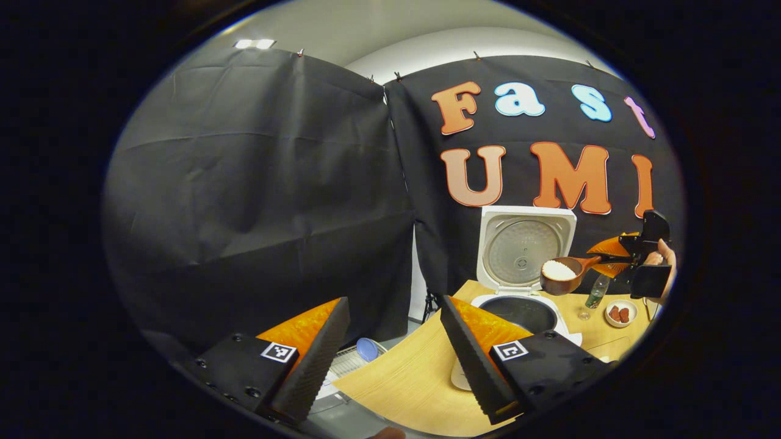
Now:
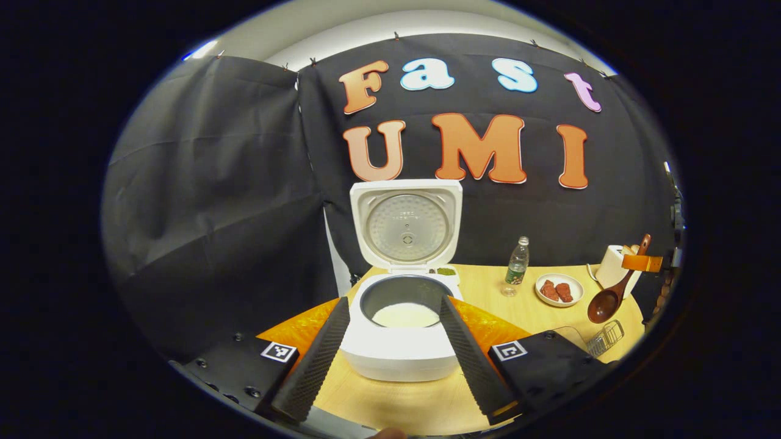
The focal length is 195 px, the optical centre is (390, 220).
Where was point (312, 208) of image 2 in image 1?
[405, 225]
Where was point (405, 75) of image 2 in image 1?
[498, 99]
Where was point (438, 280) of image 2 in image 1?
[543, 302]
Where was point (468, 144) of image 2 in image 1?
[563, 174]
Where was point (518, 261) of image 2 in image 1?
[600, 288]
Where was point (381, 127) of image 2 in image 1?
[481, 151]
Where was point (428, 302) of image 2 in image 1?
[524, 320]
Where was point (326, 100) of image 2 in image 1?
[419, 118]
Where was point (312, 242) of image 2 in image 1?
[399, 258]
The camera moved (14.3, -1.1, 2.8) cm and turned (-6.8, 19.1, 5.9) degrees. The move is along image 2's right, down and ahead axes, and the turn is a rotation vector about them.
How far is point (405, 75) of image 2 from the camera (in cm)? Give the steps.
In image 1: (498, 99)
Lens distortion: too large to triangulate
Depth ≈ 61.8 cm
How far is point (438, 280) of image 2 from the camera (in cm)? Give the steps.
In image 1: (543, 302)
Lens distortion: too large to triangulate
Depth ≈ 44.2 cm
